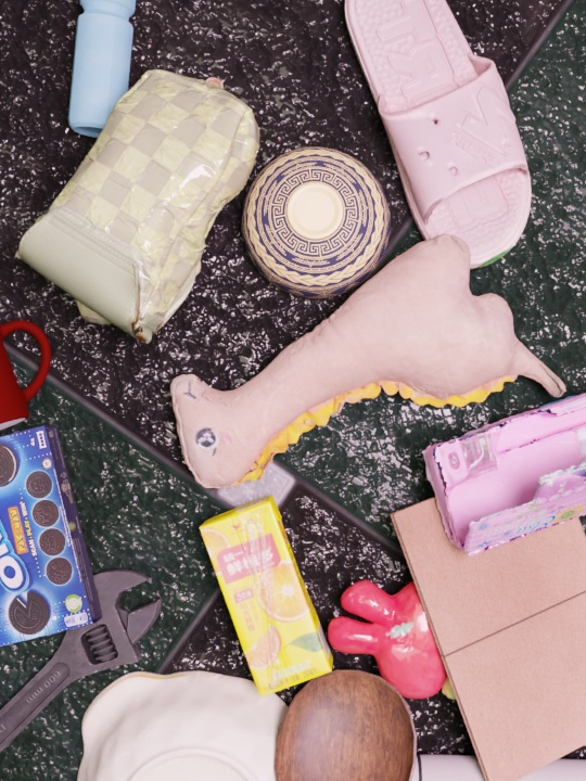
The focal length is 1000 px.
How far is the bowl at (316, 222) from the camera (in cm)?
72.9
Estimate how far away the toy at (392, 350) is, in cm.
73.3
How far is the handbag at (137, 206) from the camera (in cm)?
70.0
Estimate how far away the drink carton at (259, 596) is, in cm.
74.0
